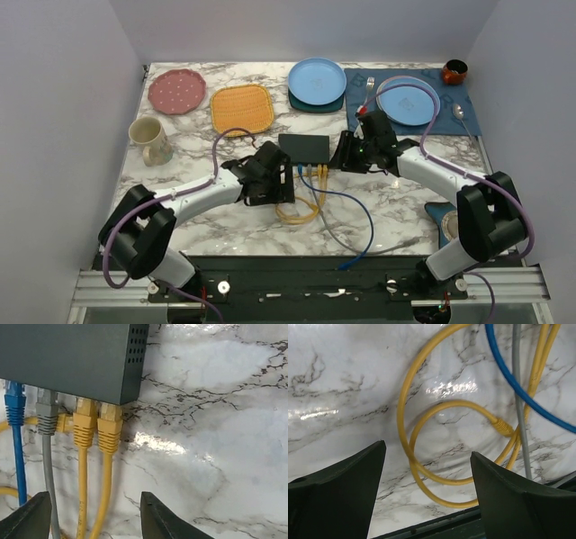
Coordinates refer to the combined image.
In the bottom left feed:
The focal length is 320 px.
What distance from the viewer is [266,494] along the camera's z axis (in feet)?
0.589

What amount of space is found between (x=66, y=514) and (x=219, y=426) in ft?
0.460

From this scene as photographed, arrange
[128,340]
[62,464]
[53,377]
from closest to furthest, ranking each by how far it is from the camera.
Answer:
[128,340] < [53,377] < [62,464]

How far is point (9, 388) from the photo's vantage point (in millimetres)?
210

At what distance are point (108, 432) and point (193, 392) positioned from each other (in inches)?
2.14

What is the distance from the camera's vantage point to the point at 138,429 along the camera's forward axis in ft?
0.658

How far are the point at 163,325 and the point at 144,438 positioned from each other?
67 millimetres

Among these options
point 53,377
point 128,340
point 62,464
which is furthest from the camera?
point 62,464

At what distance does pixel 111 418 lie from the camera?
0.611 ft

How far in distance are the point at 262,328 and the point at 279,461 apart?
0.223 feet

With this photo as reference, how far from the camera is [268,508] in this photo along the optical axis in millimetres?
181

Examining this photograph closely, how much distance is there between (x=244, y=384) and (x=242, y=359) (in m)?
0.012

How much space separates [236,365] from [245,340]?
12 millimetres

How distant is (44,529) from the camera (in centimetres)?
12.5

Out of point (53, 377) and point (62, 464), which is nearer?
point (53, 377)

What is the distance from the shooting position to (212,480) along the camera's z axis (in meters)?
0.190

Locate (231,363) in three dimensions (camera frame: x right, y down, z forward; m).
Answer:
(0.044, -0.035, 0.171)

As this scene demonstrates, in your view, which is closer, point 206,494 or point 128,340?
point 128,340

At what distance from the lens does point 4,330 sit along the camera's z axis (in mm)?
189

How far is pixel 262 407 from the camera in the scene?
17.0 cm

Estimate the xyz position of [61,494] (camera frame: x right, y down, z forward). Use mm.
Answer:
(-65, 50, 241)

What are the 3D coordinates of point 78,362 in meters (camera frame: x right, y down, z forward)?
(-0.037, -0.038, 0.175)
